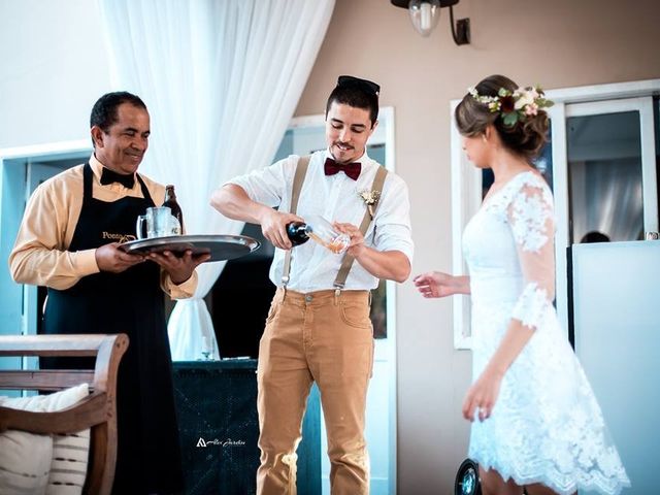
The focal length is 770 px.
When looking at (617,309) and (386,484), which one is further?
(386,484)

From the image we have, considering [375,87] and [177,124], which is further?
[177,124]

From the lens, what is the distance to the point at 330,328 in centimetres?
251

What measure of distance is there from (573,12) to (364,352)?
226cm

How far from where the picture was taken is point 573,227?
4027 millimetres

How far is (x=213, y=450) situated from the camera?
348 centimetres

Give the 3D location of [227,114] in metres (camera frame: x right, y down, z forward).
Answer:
(-0.57, -0.73, 4.27)

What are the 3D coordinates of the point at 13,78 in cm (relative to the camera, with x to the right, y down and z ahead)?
(-212, -113, 518)

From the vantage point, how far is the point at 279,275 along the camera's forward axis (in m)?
2.62

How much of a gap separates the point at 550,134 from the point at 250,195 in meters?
1.90

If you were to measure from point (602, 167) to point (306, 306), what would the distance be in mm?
2761

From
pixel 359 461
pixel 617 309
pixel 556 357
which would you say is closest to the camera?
pixel 556 357

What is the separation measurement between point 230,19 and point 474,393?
3081 millimetres

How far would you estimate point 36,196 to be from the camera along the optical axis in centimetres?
251

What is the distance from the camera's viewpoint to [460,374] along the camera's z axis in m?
3.90

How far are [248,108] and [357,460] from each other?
2327mm

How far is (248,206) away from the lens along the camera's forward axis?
2594 millimetres

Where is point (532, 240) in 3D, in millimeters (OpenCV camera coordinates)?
(492, -16, 1875)

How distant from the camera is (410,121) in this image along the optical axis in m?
4.08

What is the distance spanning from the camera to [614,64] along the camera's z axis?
3752mm

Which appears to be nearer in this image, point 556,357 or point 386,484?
point 556,357

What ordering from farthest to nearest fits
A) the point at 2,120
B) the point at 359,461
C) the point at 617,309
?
the point at 2,120 > the point at 617,309 > the point at 359,461

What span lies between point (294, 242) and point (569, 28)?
2214 mm
